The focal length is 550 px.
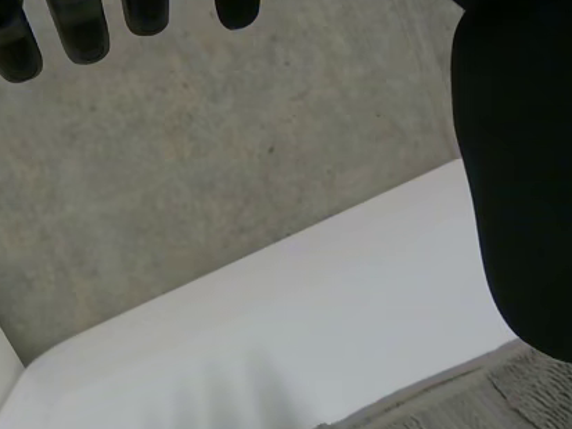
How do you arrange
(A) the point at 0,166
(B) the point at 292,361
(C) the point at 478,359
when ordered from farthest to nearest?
(A) the point at 0,166, (B) the point at 292,361, (C) the point at 478,359

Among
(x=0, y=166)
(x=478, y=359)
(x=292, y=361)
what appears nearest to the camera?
(x=478, y=359)

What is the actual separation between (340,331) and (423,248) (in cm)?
12.0

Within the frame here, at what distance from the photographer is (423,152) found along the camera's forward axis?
0.655 meters

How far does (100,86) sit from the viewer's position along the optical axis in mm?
568

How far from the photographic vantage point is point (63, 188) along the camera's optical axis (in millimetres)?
578

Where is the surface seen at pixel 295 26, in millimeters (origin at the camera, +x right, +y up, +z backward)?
(10, 205, -600)

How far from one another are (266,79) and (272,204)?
0.139 metres

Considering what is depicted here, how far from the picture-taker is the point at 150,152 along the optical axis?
0.590 metres

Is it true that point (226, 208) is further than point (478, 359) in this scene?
Yes

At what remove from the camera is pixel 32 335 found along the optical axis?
0.596 meters

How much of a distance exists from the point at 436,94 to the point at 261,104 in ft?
0.682

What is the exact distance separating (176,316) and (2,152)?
25.4 cm

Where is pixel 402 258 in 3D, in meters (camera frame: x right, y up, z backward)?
(0.097, -0.037, -0.464)

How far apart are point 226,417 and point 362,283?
162 mm

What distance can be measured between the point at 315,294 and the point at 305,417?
6.26 inches

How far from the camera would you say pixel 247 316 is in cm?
47.9

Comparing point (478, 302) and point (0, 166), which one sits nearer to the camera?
point (478, 302)

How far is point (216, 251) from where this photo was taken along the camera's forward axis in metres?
0.624

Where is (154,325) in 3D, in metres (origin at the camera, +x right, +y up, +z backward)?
(-0.134, -0.113, -0.542)

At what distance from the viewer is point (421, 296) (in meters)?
0.395

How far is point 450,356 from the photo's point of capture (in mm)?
318
